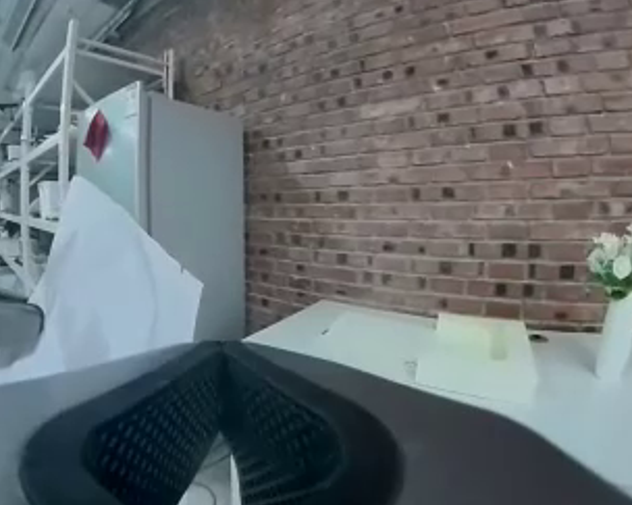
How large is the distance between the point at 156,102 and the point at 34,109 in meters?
1.739

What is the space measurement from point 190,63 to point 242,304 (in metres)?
1.343

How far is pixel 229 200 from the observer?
123.0cm

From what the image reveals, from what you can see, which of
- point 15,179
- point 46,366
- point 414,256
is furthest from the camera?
point 15,179

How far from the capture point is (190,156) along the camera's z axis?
3.290 feet

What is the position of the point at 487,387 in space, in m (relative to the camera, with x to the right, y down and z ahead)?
(0.365, 0.285, 0.651)

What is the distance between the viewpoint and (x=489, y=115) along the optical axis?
0.905 meters

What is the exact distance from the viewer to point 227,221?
1230 mm

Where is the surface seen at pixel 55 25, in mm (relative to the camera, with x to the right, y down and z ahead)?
(-1928, -1724, 1455)

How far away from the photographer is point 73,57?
941 mm

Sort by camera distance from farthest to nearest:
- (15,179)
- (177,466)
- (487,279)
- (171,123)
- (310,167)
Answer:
(15,179), (310,167), (487,279), (171,123), (177,466)

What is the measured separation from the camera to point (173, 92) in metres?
1.441

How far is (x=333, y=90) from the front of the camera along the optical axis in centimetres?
111.9

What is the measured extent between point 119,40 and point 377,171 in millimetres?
2313

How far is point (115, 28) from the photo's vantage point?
1.639 m

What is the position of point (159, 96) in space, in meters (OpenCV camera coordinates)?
(-0.498, -0.508, 0.851)

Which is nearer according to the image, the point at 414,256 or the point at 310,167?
the point at 414,256

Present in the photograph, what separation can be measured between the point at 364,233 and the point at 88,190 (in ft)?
3.333

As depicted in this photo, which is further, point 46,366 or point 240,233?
point 240,233

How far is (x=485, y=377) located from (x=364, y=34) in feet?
3.706

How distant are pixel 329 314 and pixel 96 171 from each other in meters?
0.986

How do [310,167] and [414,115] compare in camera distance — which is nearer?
[414,115]

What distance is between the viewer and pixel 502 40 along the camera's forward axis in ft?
2.734
